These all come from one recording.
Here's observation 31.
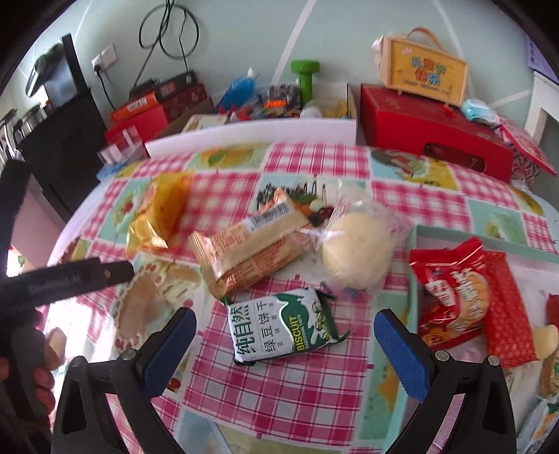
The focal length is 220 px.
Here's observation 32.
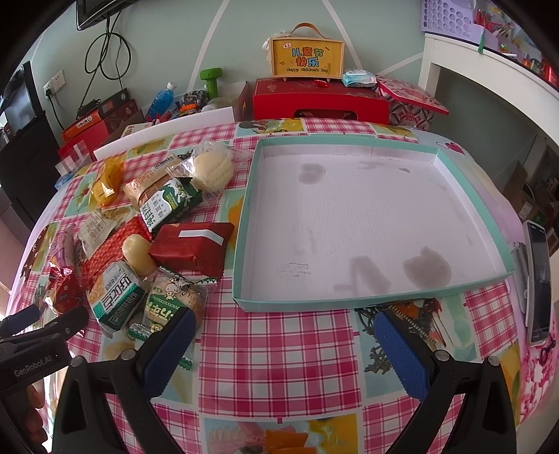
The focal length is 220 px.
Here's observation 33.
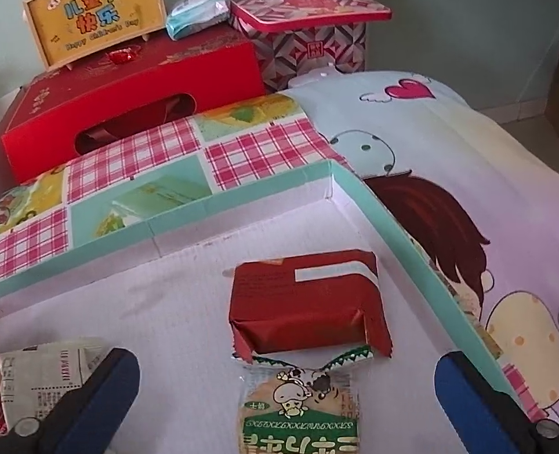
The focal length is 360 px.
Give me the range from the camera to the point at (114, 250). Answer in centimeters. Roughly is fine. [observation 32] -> 20
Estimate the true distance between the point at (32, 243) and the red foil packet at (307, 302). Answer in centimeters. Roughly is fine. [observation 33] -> 23
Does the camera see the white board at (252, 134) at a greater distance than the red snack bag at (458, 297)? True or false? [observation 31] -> True.
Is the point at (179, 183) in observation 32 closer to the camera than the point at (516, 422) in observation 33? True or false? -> False.
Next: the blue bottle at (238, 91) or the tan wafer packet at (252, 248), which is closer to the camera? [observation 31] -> tan wafer packet
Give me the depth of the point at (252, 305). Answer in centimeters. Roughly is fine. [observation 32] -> 16
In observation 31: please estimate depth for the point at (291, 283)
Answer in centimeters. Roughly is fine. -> 17
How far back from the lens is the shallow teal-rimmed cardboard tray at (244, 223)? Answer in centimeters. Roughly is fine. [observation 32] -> 20
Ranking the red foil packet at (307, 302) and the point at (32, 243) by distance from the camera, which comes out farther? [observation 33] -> point at (32, 243)
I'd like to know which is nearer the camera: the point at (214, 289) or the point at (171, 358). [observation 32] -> point at (171, 358)
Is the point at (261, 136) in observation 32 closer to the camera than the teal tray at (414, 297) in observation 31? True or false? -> False.
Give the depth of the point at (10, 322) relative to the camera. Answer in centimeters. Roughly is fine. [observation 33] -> 19
